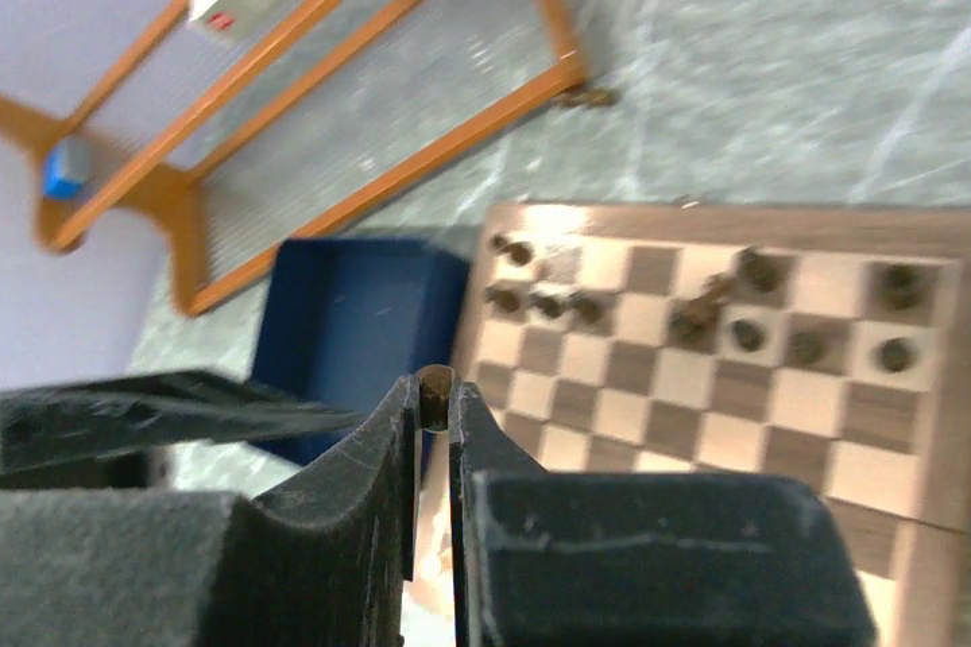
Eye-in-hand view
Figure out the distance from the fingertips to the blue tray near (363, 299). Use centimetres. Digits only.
38.3
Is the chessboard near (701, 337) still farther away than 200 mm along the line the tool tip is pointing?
Nope
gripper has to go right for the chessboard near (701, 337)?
Yep
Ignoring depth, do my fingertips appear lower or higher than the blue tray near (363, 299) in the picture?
Lower
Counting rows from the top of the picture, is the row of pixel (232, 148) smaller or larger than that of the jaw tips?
Smaller
